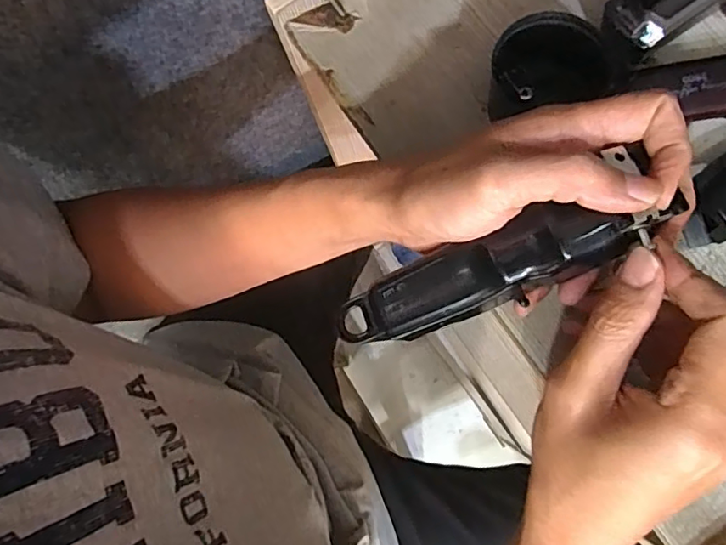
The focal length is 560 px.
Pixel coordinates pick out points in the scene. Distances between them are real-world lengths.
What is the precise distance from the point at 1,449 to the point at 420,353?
0.971m

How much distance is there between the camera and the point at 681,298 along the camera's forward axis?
0.214m

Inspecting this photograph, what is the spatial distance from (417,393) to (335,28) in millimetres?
902

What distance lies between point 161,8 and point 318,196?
268mm

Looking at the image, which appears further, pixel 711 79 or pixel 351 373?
pixel 351 373

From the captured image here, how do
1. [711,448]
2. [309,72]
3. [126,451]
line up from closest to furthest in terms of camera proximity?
[711,448] → [126,451] → [309,72]

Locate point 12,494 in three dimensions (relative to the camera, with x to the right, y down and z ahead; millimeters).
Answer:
(-130, 83, 223)

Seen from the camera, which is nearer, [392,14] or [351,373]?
[392,14]

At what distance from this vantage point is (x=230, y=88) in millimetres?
575

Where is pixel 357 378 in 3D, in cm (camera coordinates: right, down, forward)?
(-0.9, 22.1, 117.8)

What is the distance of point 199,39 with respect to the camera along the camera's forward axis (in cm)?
50.0

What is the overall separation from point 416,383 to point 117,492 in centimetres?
92.1

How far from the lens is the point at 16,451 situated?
0.762 ft

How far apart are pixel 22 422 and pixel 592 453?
232 millimetres

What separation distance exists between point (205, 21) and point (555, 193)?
0.385 meters

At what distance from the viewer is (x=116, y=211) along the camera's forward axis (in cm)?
37.9

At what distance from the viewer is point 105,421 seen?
0.283 meters

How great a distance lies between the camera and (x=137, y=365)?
352 mm

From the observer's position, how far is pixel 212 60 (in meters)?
0.528

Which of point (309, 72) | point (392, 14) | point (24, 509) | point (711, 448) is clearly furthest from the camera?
point (309, 72)

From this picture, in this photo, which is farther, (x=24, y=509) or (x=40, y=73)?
(x=40, y=73)

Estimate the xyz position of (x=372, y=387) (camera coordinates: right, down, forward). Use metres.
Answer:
(0.023, 0.238, 1.169)

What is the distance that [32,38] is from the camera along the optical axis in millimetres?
417
